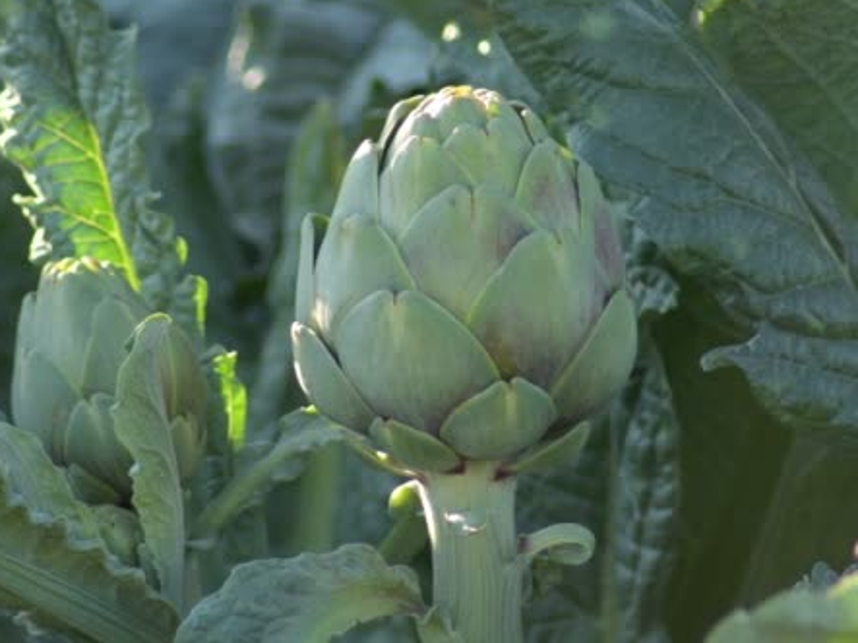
Q1. How far should the jaws open to grab the artichoke located at [463, 285], in centimeters? Round it.
A1. ~9 cm

Q2. Estimate the distance from the camera to the pale green leaf underside located at [152, 454]. (in centimeters) Round it.
A2. ~89 cm

